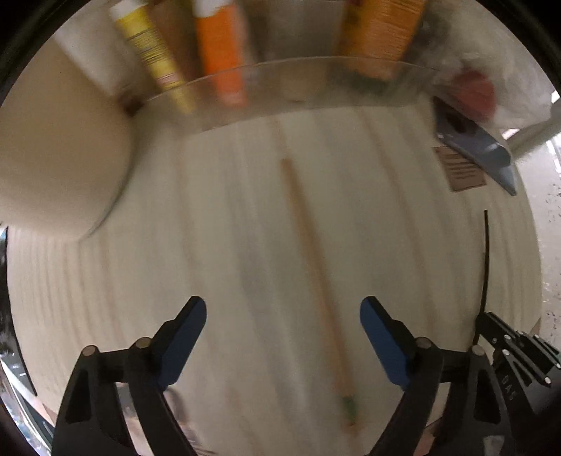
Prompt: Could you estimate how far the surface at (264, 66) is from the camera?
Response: approximately 126 millimetres

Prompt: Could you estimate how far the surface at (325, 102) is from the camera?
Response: approximately 172 millimetres

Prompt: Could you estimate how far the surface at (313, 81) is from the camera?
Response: approximately 146 millimetres

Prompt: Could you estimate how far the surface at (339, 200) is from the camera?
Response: approximately 164 millimetres

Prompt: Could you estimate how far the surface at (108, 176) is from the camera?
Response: approximately 147 millimetres

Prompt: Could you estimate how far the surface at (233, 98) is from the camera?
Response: approximately 150 millimetres

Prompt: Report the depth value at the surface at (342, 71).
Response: approximately 137 millimetres

